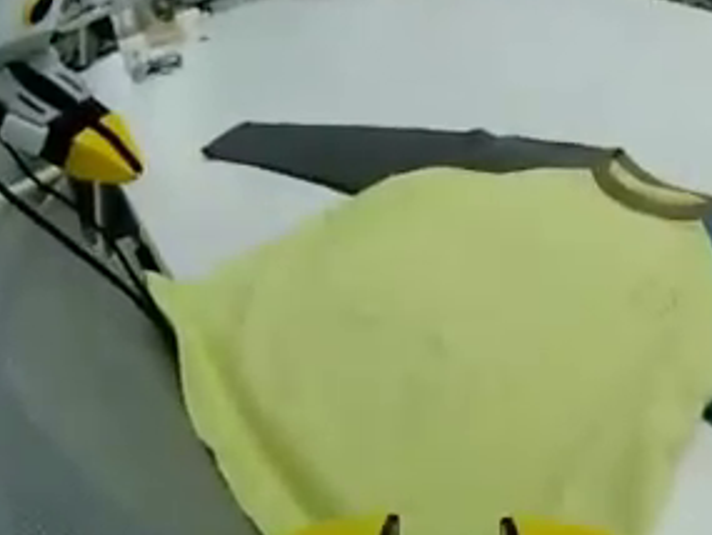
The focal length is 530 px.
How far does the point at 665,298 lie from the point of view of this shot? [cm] about 30 cm
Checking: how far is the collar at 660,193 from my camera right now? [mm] about 389 mm
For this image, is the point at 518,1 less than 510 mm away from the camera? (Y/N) N
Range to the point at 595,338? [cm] about 29 cm
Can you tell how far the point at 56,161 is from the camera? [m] about 0.30 m
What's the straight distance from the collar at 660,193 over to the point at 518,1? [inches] about 32 in
